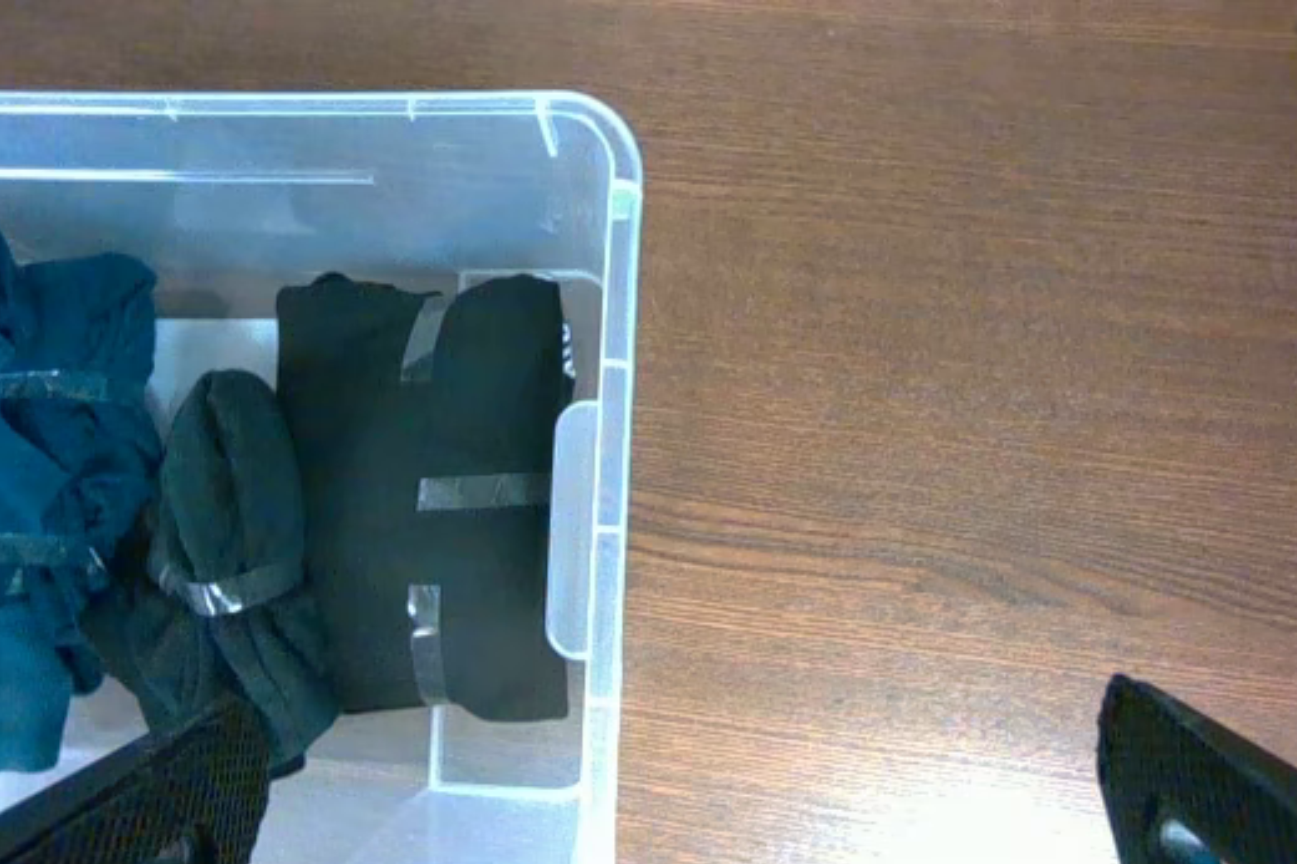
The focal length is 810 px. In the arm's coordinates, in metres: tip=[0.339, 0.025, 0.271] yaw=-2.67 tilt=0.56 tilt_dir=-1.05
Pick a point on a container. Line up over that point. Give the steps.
Container: at (262, 190)
Going straight down, the gripper lands at: (664, 599)
Gap right in the image ≈ -0.159 m
Gap up in the image ≈ 0.161 m
Image right, in the arm's axes = (cos(yaw), sin(yaw)) = (cos(-2.67), sin(-2.67)) = (-0.891, -0.454)
Image up, in the arm's axes = (-sin(yaw), cos(yaw)) = (0.454, -0.891)
Move = gap right * image right + gap up * image up = -0.159 * (-0.891, -0.454) + 0.161 * (0.454, -0.891) = (0.215, -0.071) m
New position = tip + move = (0.339, 0.025) + (0.215, -0.071) = (0.554, -0.046) m
Length of the move = sqrt(0.215^2 + (-0.071)^2) = 0.226 m
Already lined up (within 0.02 m)? 0.226 >= 0.02, so no
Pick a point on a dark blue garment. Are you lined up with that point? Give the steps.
Dark blue garment: at (31, 464)
Going straight down, the gripper lands at: (664, 599)
Gap right in the image ≈ -0.248 m
Gap up in the image ≈ 0.053 m
Image right, in the arm's axes = (cos(yaw), sin(yaw)) = (cos(-2.67), sin(-2.67)) = (-0.891, -0.454)
Image up, in the arm's axes = (-sin(yaw), cos(yaw)) = (0.454, -0.891)
Move = gap right * image right + gap up * image up = -0.248 * (-0.891, -0.454) + 0.053 * (0.454, -0.891) = (0.245, 0.065) m
New position = tip + move = (0.339, 0.025) + (0.245, 0.065) = (0.584, 0.090) m
Length of the move = sqrt(0.245^2 + 0.065^2) = 0.253 m
Lined up (within 0.02 m)? 0.253 >= 0.02, so no
